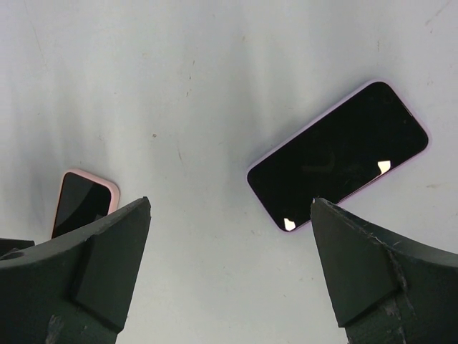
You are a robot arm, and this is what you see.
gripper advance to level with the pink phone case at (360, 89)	0.122 meters.
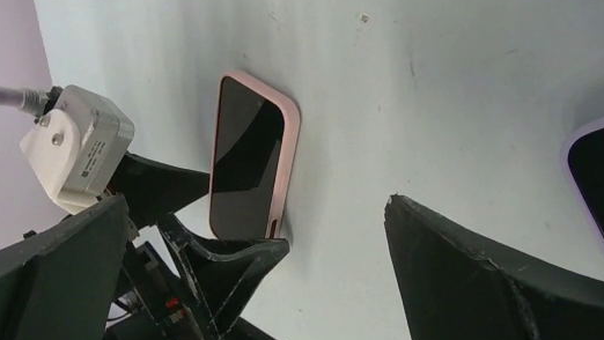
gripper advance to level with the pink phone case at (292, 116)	0.115 meters.
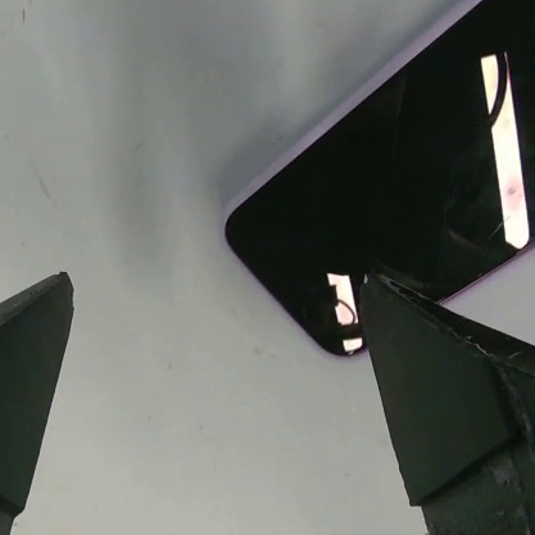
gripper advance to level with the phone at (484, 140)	0.033 meters.
